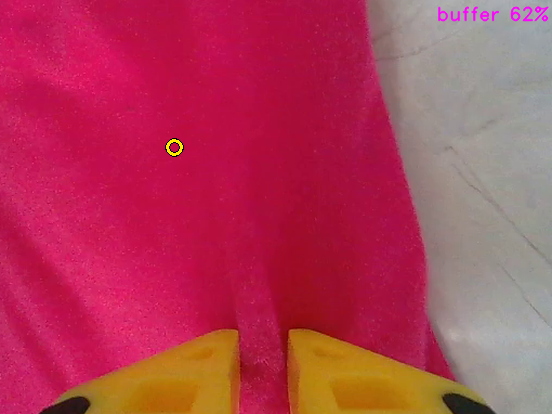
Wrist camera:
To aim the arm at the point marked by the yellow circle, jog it 0.023 m left and 0.033 m up.
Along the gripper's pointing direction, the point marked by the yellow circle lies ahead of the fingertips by 0.039 m.
